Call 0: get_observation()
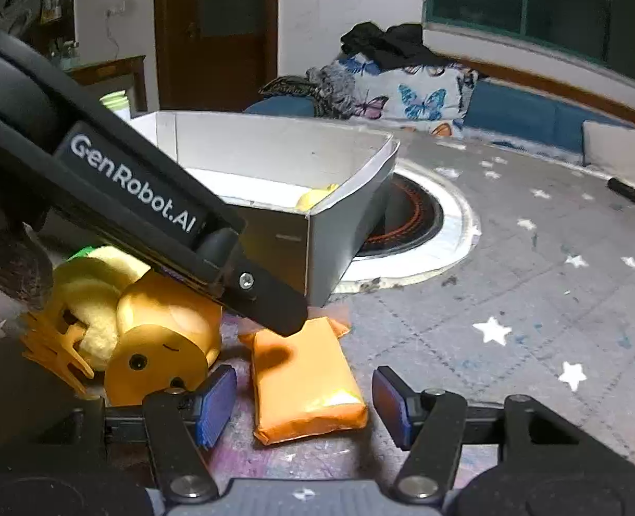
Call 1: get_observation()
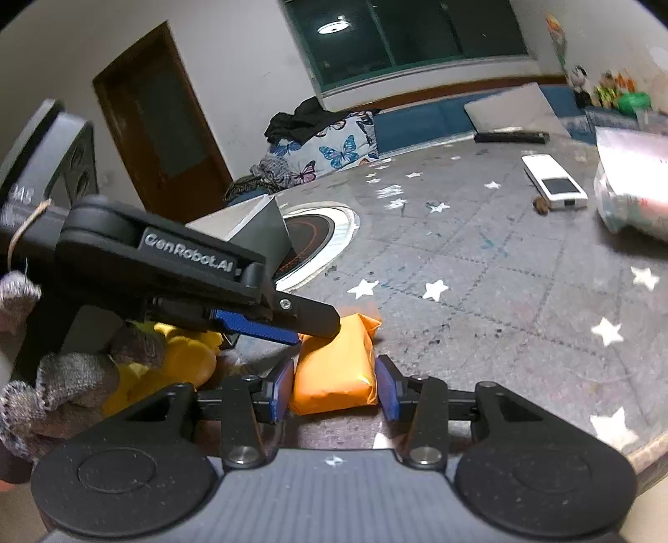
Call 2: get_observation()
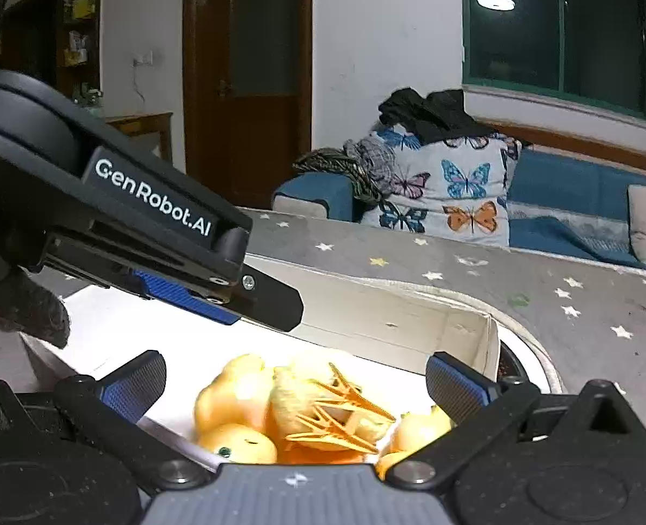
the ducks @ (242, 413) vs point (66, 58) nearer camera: ducks @ (242, 413)
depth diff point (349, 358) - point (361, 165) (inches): -50
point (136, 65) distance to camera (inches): 90
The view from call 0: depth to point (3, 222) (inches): 4
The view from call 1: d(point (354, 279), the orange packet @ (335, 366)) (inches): 5
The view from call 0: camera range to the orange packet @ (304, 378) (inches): 6
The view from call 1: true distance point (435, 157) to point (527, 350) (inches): 19
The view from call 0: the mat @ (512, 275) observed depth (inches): 11
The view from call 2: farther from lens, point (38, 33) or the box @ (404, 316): point (38, 33)
